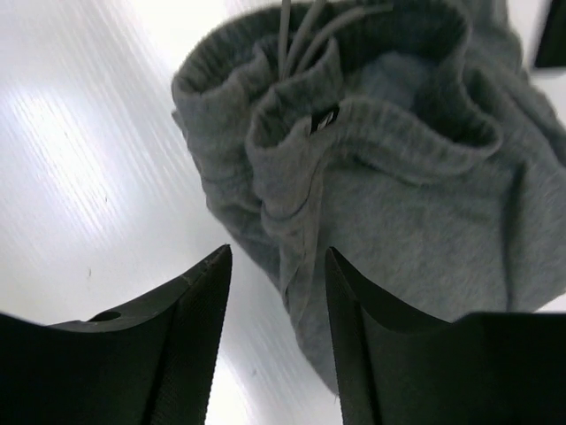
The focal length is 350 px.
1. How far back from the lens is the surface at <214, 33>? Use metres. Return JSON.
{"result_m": 0.192}
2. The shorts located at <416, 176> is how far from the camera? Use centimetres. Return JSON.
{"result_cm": 21.6}
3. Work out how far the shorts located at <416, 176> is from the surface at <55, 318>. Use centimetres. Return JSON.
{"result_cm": 27.6}
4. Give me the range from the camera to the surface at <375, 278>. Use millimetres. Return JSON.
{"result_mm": 221}
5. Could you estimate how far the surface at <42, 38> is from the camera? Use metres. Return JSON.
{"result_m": 0.231}
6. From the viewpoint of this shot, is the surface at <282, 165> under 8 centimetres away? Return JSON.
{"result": false}
